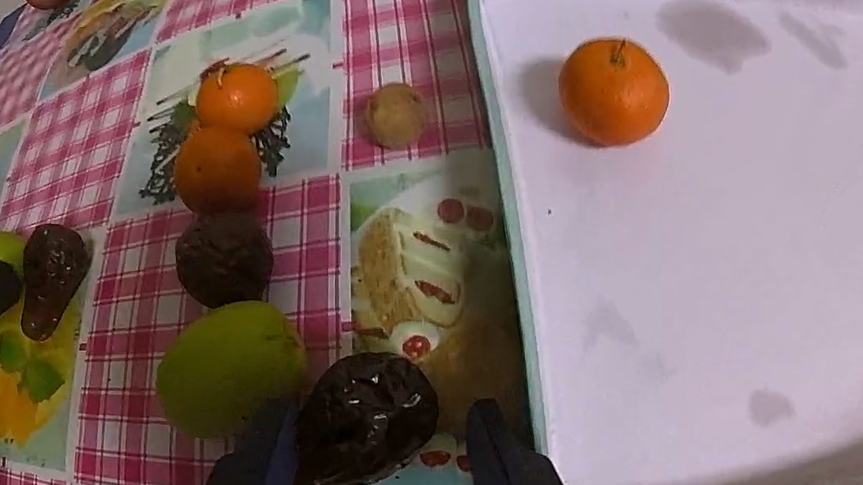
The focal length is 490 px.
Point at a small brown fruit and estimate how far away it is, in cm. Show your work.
Position in the image: (394, 115)
Edges: (368, 96), (421, 136)
Span in the image = √((421 − 368)² + (136 − 96)²) = 66 px
Real span ≈ 2.5 cm
Depth = focal length × real span ÷ span in the image = 490 × 2.5 ÷ 66 = 18.6 cm
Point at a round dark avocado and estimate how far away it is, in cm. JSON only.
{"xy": [225, 258], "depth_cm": 15.8}
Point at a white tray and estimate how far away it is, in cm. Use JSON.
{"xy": [508, 186], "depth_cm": 13.7}
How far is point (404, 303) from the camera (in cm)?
16.5
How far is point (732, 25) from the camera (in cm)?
16.1
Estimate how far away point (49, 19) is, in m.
0.360
